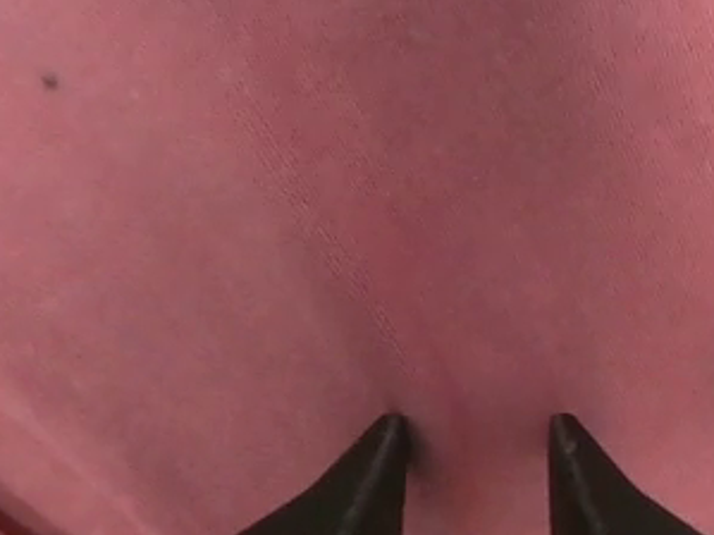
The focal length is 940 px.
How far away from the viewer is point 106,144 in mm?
135

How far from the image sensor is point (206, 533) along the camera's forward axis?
0.157 m

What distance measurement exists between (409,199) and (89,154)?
1.75 inches

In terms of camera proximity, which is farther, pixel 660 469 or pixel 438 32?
pixel 660 469

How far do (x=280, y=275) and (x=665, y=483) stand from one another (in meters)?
0.072

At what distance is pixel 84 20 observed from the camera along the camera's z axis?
128mm

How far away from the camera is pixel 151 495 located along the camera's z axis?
155 mm

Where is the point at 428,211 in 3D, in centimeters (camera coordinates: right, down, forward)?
(1.1, -0.8, 13.7)

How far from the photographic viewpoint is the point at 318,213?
138mm

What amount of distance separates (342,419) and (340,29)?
0.060 m

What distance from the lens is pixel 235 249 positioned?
140mm

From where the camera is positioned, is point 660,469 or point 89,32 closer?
point 89,32

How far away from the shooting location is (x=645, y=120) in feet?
0.430

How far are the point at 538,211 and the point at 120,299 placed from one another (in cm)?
6.3

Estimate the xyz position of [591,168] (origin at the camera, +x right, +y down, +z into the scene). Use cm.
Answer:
(3.4, -1.4, 13.4)

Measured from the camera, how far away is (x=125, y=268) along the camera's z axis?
0.141 meters

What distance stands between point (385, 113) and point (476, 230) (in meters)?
0.021

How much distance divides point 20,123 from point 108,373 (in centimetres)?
3.9

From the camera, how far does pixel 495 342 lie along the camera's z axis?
14.3 cm

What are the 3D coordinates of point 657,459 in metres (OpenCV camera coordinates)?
(0.050, 0.032, 0.150)
